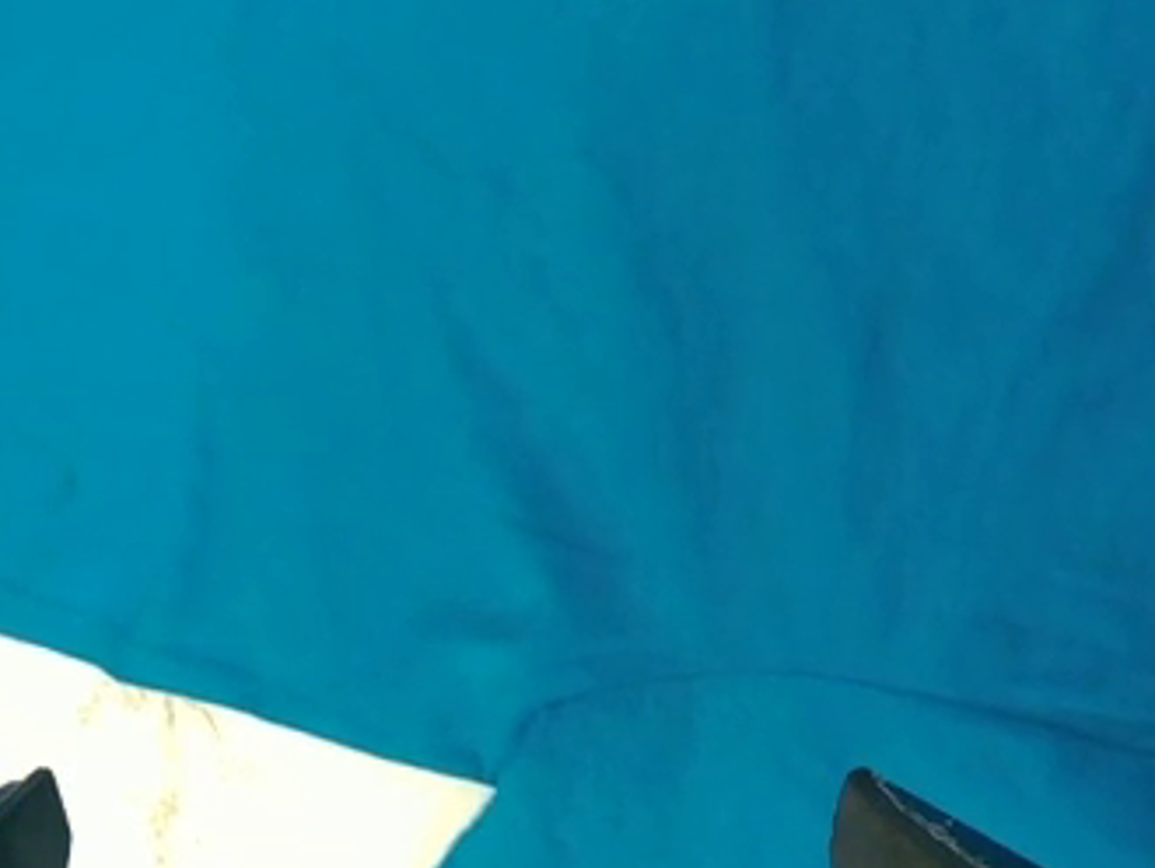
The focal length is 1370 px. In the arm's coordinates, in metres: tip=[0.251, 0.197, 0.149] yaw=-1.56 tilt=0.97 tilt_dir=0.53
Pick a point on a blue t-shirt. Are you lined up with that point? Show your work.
Blue t-shirt: pixel (652, 306)
Where the gripper would land, going straight down: (867, 691)
Gap right in the image ≈ -0.043 m
Gap up in the image ≈ 0.074 m
Image right, in the arm's axes = (cos(yaw), sin(yaw)) = (cos(-1.56), sin(-1.56)) = (0.011, -1.000)
Image up, in the arm's axes = (-sin(yaw), cos(yaw)) = (1.000, 0.011)
Move = gap right × image right + gap up × image up = -0.043 × (0.011, -1.000) + 0.074 × (1.000, 0.011) = (0.074, 0.044) m
Target = tip + move = (0.251, 0.197) + (0.074, 0.044) = (0.325, 0.241) m
Length of the move = √(0.074² + 0.044²) = 0.086 m
Lined up (within 0.02 m)? 0.086 ≥ 0.02, so no
